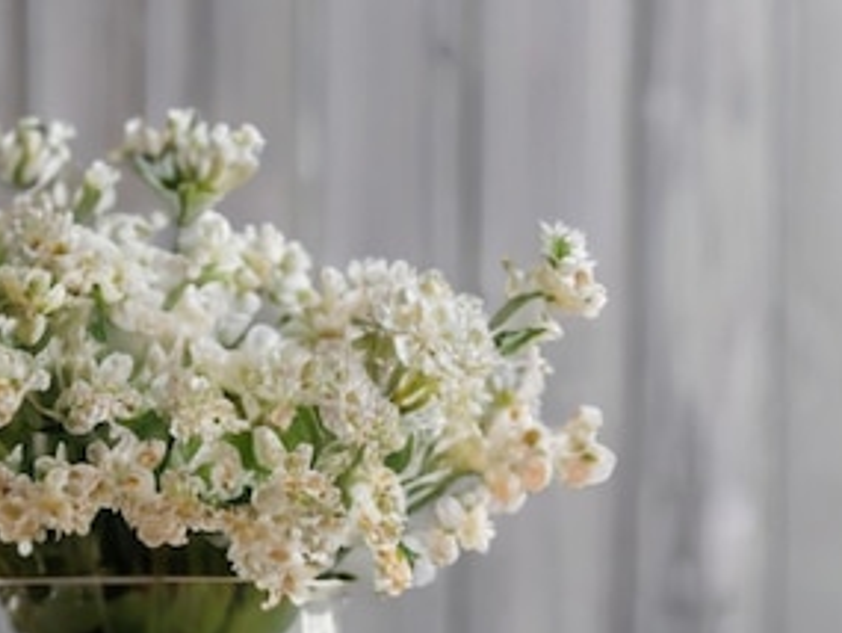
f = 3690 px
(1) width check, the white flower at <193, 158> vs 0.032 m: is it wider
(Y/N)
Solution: Y
